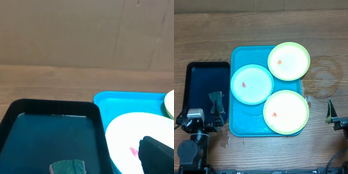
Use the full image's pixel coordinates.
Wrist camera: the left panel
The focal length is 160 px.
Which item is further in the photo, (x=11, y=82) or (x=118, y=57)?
(x=118, y=57)

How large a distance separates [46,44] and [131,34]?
0.308 m

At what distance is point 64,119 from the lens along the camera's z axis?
34.9 cm

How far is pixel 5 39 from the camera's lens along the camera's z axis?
549 millimetres

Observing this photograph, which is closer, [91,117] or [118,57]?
[91,117]

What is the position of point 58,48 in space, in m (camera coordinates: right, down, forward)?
(-0.107, -0.144, 0.582)

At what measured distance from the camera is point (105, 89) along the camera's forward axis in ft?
1.597

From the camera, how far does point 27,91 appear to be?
1.414 feet

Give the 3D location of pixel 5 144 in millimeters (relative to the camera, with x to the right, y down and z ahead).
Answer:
(-151, 107, 271)

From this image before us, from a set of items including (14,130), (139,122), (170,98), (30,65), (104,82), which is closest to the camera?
(14,130)

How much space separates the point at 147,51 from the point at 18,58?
491 mm

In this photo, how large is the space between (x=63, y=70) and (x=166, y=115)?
1.144 feet

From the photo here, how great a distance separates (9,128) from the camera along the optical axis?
295 millimetres

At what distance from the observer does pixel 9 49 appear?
22.36 inches

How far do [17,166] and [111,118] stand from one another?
22.0 cm

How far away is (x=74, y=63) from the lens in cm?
61.6

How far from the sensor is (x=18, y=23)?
526 mm
